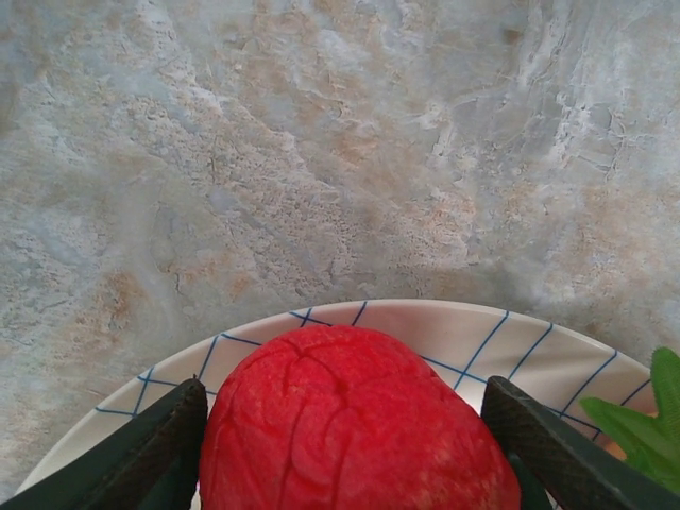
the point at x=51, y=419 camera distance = 12.2 centimeters
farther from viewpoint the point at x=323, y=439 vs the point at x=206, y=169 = the point at x=206, y=169
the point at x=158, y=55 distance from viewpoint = 11.4 centimeters
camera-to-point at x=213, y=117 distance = 11.6 centimeters
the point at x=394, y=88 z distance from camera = 11.7 centimeters
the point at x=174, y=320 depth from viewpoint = 12.0 centimeters
